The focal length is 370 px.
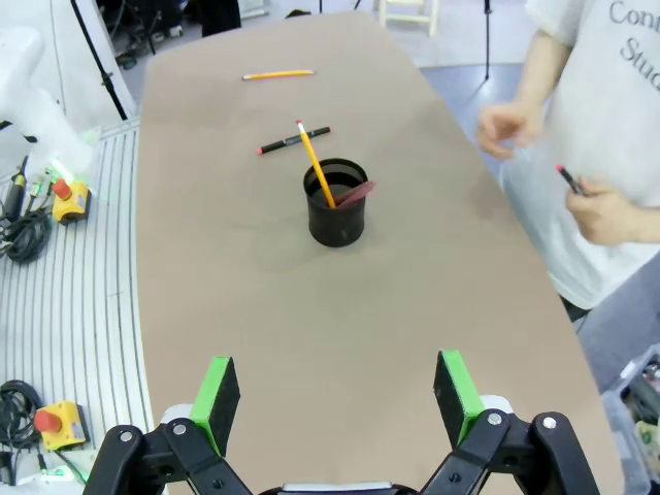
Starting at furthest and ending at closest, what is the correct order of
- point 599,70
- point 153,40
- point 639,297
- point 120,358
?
point 153,40 → point 639,297 → point 120,358 → point 599,70

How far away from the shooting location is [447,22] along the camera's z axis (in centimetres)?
252.2

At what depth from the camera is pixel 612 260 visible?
20.26 inches

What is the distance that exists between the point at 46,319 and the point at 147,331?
372mm

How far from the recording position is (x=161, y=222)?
1.855 ft

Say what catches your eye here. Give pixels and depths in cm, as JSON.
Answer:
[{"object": "dark-red pen", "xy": [356, 193], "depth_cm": 45.8}]

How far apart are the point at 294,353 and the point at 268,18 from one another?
289.6 cm

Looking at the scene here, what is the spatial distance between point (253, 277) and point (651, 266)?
2.087 m

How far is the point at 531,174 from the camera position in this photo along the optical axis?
0.607 meters

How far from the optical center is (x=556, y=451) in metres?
0.076

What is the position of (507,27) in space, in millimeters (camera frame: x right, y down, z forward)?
(1522, -1964, 2545)

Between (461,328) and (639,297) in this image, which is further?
(639,297)

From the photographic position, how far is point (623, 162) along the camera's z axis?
1.335 feet

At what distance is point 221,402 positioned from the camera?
4.62 inches

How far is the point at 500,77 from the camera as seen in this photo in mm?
2188

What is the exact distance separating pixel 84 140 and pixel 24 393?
64.7 centimetres

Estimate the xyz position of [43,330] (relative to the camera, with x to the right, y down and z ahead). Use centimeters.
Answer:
(-60.2, 15.6, 61.6)

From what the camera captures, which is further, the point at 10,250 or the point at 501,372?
the point at 10,250
